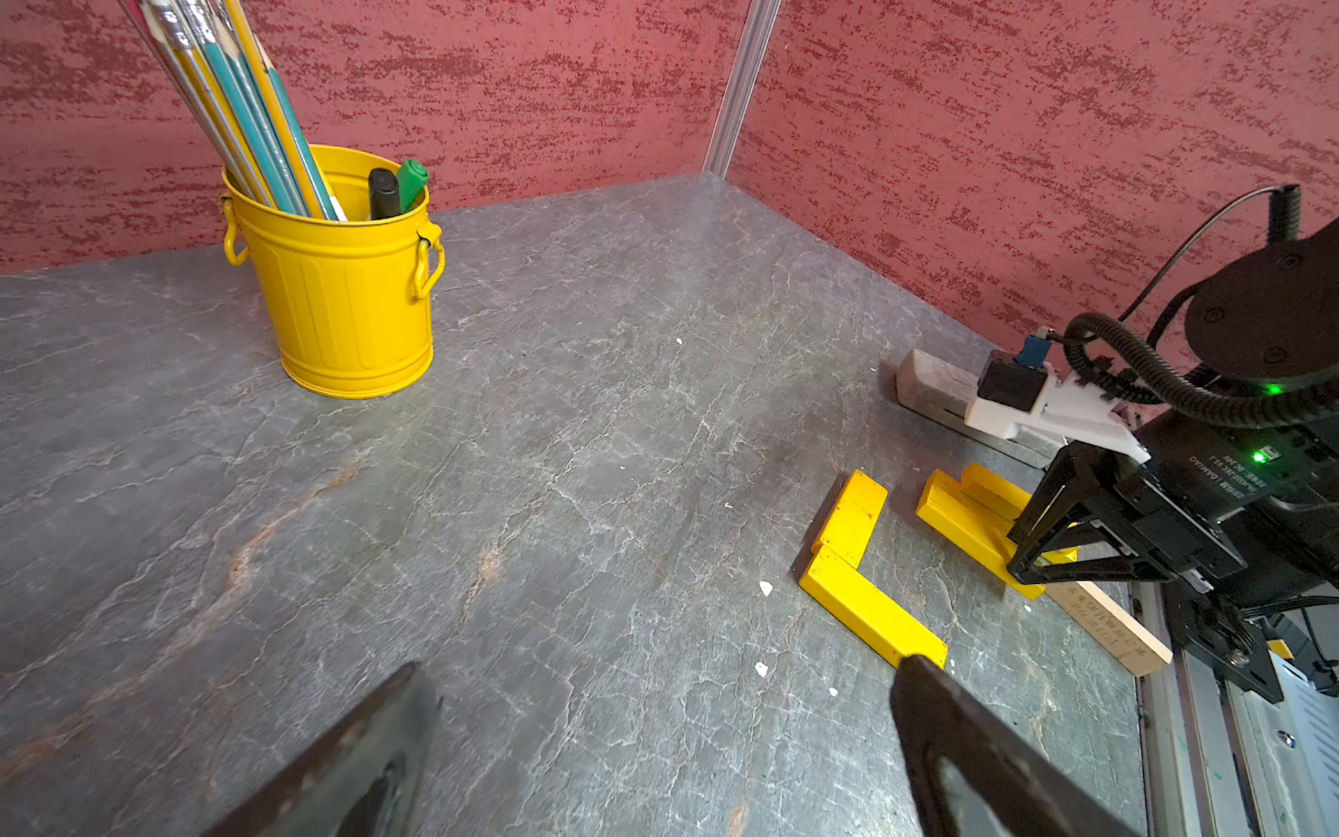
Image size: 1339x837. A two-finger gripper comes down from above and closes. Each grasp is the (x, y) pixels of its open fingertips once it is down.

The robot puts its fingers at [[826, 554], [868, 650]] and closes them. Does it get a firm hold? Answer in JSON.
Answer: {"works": false, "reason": "finger_hits_object"}

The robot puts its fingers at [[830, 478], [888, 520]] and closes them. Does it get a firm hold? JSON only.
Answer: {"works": false, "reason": "off_balance"}

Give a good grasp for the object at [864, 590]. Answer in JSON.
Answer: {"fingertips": [[811, 513], [873, 561]]}

